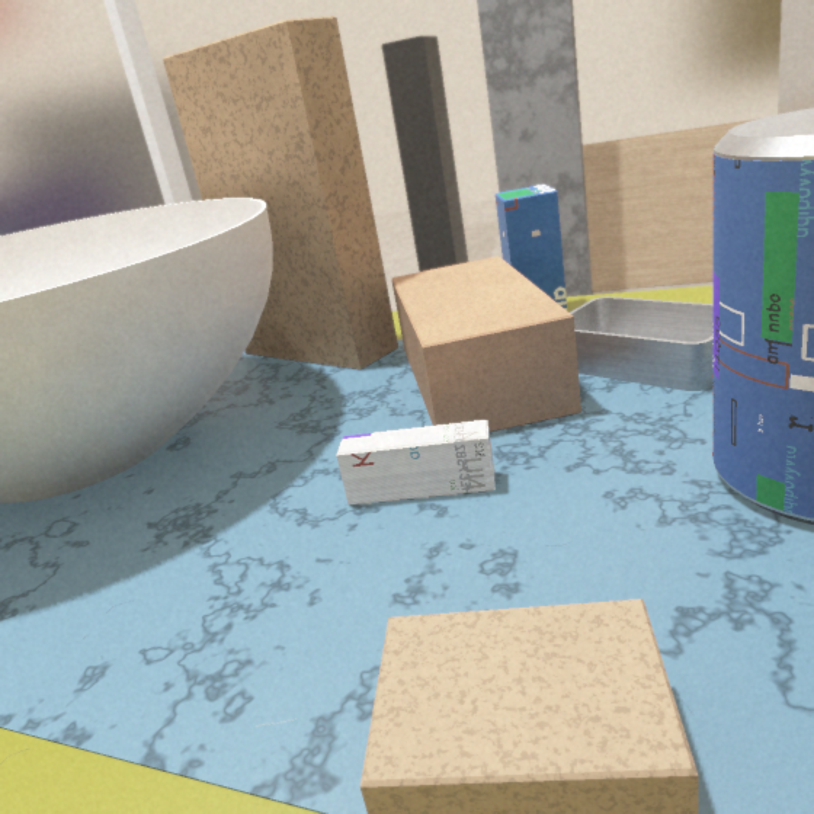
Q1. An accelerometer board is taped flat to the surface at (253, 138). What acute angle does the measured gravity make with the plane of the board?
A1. 0 deg.

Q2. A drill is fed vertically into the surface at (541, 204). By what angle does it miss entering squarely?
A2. 90 deg.

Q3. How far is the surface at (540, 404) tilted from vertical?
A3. 0 deg.

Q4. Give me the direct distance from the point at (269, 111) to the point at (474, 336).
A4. 6.7 inches.

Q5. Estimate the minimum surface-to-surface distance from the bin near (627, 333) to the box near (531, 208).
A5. 1.7 inches.

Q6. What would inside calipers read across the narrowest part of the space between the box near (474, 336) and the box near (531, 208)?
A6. 0.3 inches.

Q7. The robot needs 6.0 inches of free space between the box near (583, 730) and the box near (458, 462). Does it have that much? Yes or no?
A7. No.

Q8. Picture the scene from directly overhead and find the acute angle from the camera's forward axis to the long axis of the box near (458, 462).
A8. 81 deg.

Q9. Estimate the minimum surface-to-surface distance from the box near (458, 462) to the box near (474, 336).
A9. 1.1 inches.

